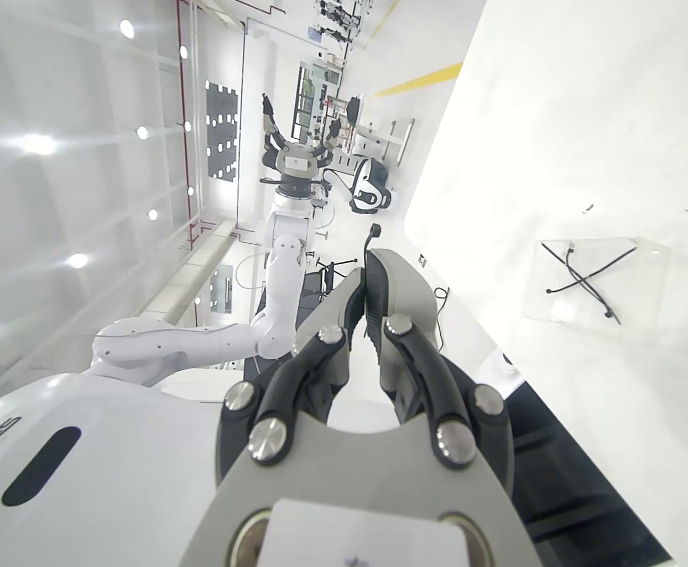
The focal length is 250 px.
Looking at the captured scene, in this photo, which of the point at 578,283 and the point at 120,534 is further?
the point at 120,534

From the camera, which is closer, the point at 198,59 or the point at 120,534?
the point at 120,534

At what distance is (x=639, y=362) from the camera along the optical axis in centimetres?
20.5

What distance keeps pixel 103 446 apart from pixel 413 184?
236.2cm

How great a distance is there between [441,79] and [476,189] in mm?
2195

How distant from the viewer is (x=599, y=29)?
24.7 cm

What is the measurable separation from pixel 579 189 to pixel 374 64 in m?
5.346

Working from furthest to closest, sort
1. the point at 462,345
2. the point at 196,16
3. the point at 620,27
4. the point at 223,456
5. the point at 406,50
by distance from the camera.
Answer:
1. the point at 196,16
2. the point at 406,50
3. the point at 462,345
4. the point at 620,27
5. the point at 223,456

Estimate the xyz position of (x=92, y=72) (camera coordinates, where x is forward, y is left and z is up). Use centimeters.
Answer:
(404.5, 401.7, 342.2)

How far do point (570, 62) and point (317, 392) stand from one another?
49.3 centimetres

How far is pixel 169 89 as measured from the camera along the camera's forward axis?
5.451 m

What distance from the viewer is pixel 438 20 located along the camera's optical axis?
202.4 cm

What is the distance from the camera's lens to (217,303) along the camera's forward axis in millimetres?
6221

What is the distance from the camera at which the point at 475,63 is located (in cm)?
47.5

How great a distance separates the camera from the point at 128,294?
564.1 centimetres

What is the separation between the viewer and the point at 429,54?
2133 millimetres

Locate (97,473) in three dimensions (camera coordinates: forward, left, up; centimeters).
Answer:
(31.5, 27.2, -21.0)
